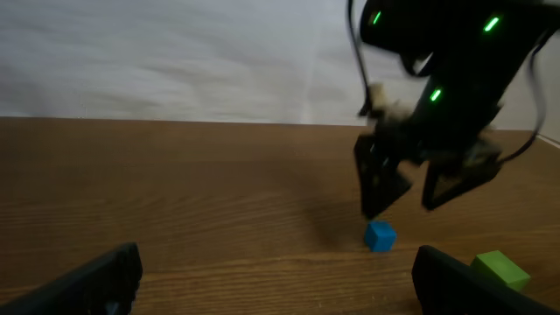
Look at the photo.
The approach depth from the fingertips to the green cube at (491,262) is about 6.2 in.
To grasp the blue cube at (380,232), the jaws have to slide right.
To point right at the green cube at (491,262), I need to shift 8.5 in right and 6.1 in down.
